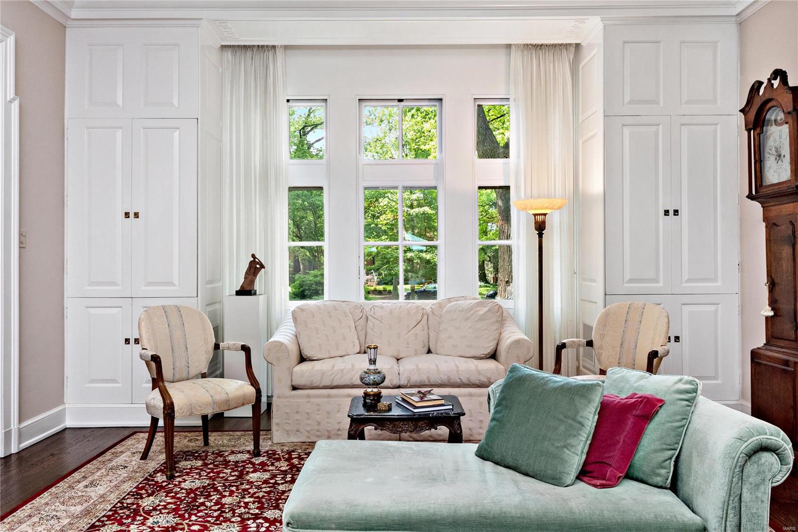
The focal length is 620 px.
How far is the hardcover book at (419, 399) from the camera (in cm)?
347.2
